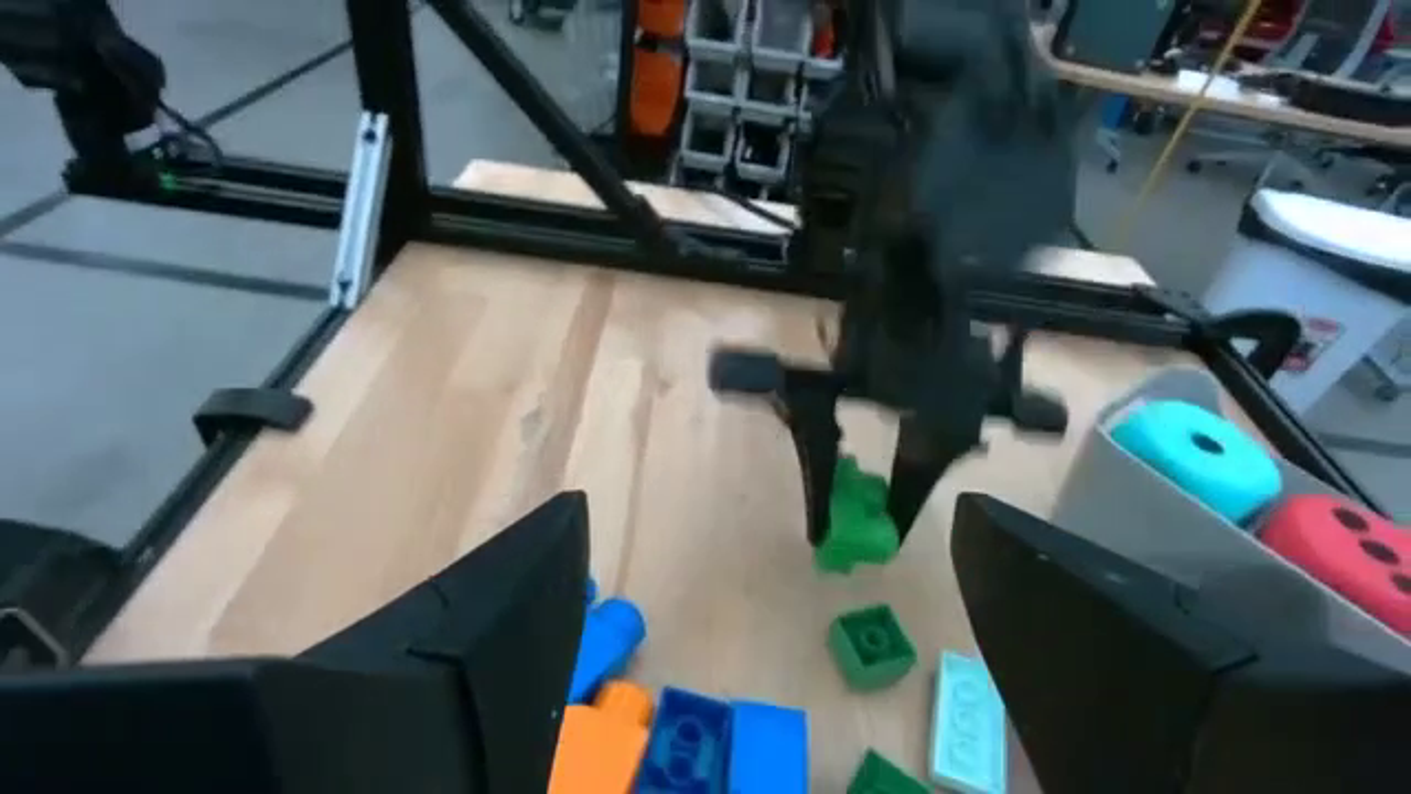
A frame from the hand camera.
Measure the width of the small green brick at (871, 642) from the image.
Answer: 3.9 centimeters.
